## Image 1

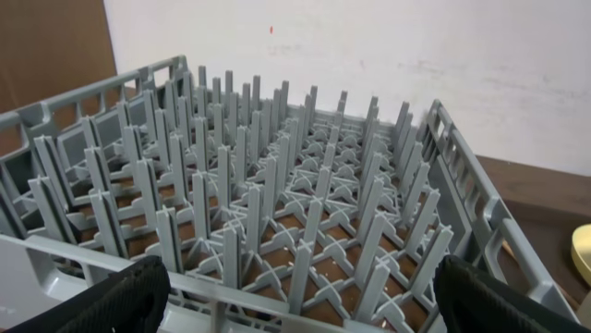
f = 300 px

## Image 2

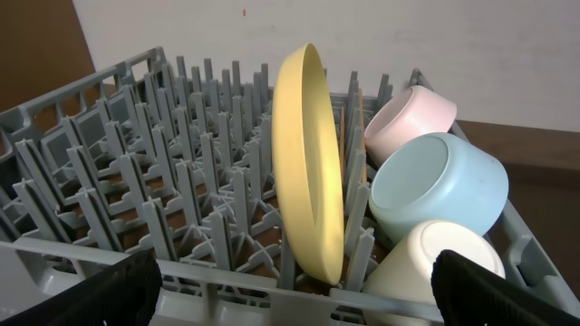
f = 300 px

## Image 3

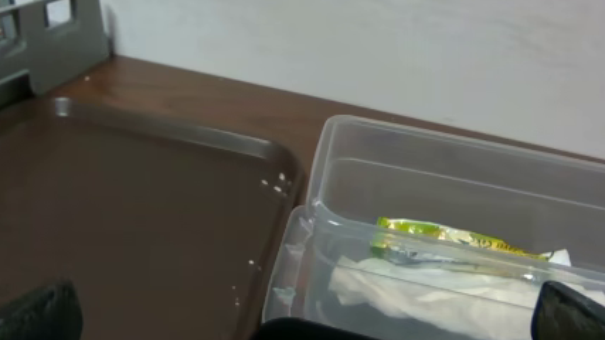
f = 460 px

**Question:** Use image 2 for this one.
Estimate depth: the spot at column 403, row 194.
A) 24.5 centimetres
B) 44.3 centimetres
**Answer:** A) 24.5 centimetres

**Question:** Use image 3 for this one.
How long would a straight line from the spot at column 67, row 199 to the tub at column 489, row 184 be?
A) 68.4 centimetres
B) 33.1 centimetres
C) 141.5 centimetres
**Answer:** B) 33.1 centimetres

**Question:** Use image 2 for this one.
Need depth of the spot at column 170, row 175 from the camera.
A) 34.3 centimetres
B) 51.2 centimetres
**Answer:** A) 34.3 centimetres

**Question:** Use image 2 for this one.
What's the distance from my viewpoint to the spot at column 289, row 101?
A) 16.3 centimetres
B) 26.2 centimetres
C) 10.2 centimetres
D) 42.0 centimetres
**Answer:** A) 16.3 centimetres

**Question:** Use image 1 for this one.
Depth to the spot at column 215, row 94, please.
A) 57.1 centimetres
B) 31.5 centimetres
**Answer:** A) 57.1 centimetres

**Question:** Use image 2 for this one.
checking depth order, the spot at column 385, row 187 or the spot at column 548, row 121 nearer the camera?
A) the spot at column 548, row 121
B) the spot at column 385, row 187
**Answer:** B) the spot at column 385, row 187

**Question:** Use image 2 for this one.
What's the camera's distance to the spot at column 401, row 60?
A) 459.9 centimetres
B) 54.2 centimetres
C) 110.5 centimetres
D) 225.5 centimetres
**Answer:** B) 54.2 centimetres

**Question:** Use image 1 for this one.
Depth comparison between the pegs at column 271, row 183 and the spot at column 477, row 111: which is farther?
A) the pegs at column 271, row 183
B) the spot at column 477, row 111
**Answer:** B) the spot at column 477, row 111

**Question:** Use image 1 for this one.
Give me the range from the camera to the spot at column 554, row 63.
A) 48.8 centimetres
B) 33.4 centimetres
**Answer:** A) 48.8 centimetres

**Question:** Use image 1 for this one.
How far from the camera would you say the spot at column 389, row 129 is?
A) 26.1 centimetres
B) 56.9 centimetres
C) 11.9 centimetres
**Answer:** B) 56.9 centimetres

